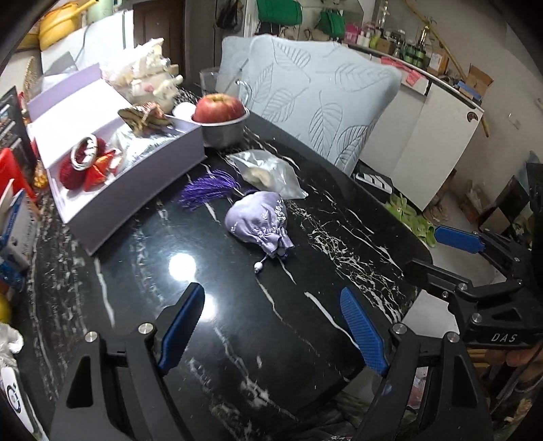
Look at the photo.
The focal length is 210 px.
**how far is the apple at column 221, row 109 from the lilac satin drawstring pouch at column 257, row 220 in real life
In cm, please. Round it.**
19 cm.

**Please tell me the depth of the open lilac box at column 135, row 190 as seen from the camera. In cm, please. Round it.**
21 cm.

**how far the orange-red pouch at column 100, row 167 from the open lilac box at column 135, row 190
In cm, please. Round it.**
12 cm.

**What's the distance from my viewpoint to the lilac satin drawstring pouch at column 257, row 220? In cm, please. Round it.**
19 cm.

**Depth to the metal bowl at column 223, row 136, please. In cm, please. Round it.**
29 cm.

